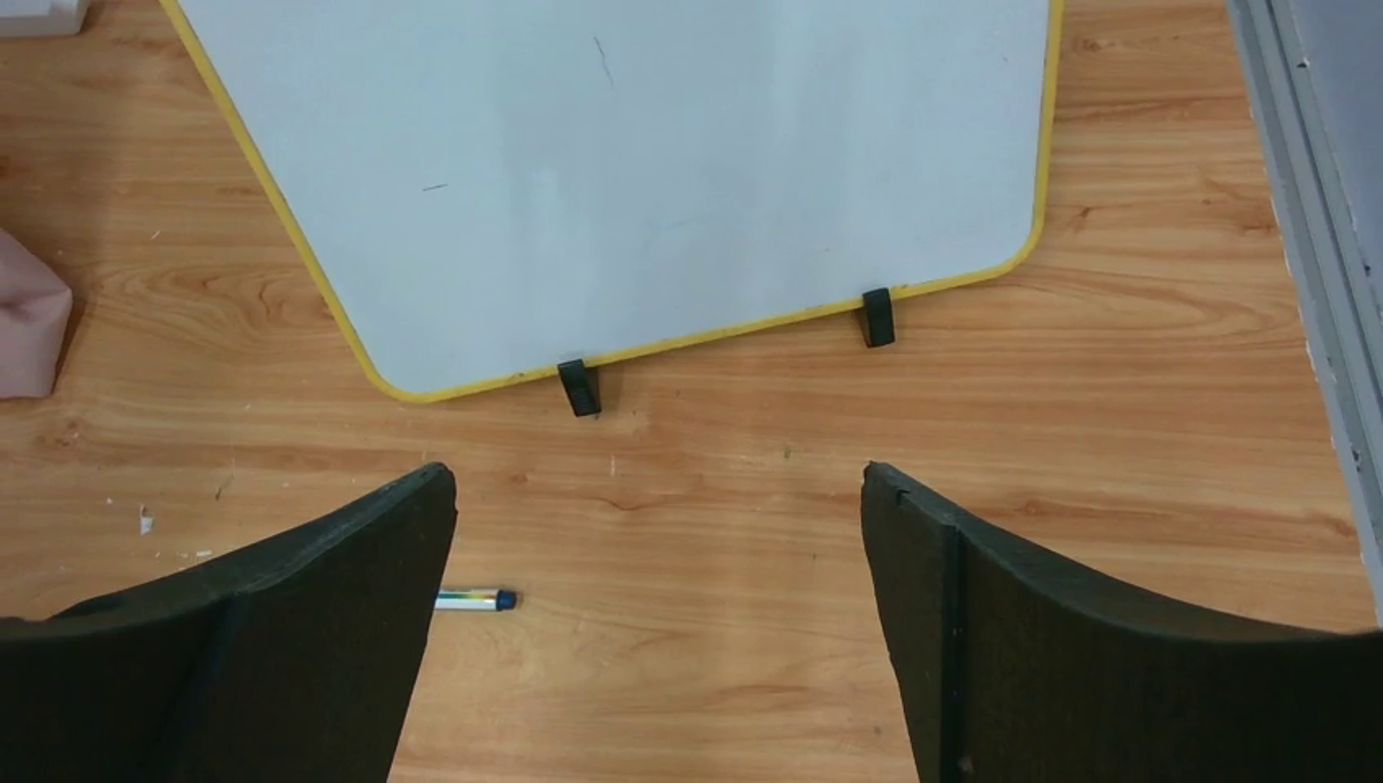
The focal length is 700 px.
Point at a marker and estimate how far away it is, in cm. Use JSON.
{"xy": [496, 604], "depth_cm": 34.5}
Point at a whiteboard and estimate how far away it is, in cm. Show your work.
Position in the image: (597, 180)
Edges: (273, 200), (1041, 200)
Apparent span = 1041 - 273 = 768 px
True span ≈ 35.4 cm
Depth = focal length × true span / apparent span = 700 × 35.4 / 768 = 32.3 cm
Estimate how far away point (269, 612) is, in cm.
8.2
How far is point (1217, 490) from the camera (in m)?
0.339
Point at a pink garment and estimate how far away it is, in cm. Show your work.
Position in the image: (36, 297)
Edges: (35, 258), (35, 395)
Apparent span = 395 - 258 = 137 px
True span ≈ 8.1 cm
Depth = focal length × true span / apparent span = 700 × 8.1 / 137 = 41.4 cm
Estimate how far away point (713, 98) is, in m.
0.297
